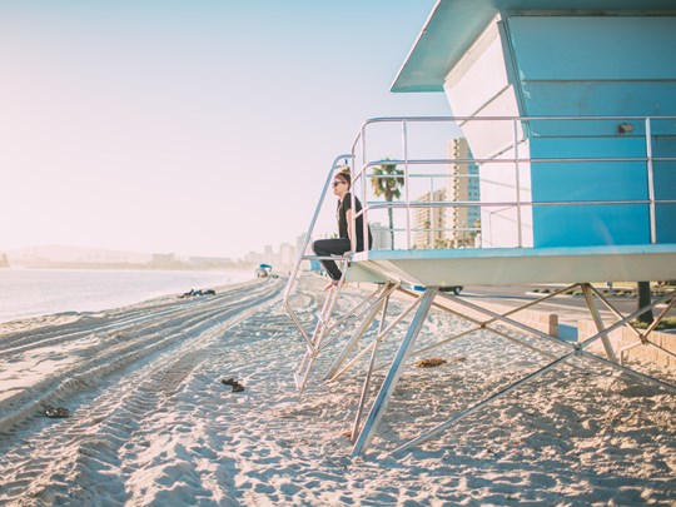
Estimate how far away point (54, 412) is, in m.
6.156
